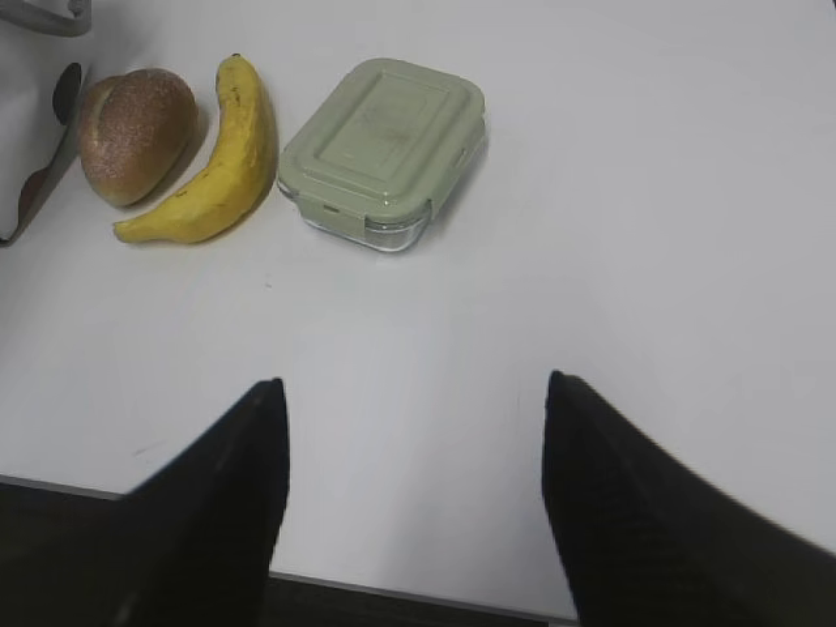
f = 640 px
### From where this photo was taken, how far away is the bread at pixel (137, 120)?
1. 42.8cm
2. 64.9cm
1

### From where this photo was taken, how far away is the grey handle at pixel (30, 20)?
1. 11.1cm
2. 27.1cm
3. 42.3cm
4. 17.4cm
3

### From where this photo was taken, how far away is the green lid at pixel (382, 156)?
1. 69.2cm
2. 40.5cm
2

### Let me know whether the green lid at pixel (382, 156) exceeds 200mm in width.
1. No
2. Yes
1

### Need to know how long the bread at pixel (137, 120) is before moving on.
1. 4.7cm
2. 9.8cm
2

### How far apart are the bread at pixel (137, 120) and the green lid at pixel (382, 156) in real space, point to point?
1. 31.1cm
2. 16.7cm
2

